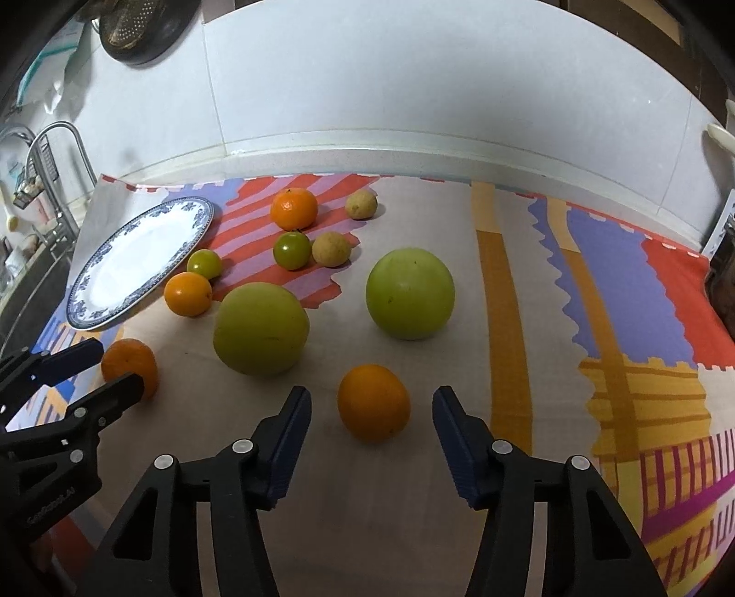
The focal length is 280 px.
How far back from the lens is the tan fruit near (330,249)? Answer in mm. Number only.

191

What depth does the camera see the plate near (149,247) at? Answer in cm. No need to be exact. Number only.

24

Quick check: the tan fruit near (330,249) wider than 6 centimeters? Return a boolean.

False

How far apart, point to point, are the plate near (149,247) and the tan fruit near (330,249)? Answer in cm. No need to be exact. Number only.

23

